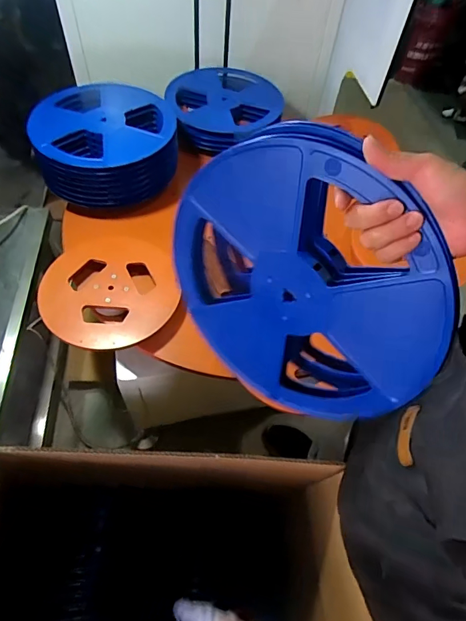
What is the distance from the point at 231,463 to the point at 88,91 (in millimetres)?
952

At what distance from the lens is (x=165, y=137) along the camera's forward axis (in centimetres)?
94.8

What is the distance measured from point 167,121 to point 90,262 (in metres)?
0.40

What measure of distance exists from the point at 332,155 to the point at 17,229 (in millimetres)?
939

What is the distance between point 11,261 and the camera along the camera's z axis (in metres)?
0.98

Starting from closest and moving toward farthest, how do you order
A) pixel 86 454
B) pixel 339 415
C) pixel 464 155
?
pixel 339 415 < pixel 86 454 < pixel 464 155

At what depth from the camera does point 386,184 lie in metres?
0.35

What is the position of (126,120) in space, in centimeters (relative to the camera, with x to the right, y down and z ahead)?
(-24.3, -43.3, 96.0)

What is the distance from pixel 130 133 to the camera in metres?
0.94

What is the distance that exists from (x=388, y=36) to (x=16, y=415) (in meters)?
1.60

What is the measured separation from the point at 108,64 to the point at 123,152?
0.56 m

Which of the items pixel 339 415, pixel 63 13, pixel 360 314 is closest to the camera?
pixel 360 314

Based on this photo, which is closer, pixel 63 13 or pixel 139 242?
pixel 139 242

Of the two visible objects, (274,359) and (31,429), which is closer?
(274,359)

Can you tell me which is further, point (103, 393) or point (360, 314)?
point (103, 393)

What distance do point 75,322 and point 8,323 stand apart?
19.0cm

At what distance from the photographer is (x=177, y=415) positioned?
111.9 centimetres

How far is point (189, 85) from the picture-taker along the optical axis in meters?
1.18

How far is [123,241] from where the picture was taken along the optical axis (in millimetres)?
935

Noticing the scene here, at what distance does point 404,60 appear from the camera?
2.32m

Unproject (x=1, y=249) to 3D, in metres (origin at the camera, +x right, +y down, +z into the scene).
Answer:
(-0.562, -0.149, 1.026)

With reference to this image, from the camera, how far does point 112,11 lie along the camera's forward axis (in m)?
1.15

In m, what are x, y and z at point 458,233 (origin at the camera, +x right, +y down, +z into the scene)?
(0.183, -0.063, 0.342)
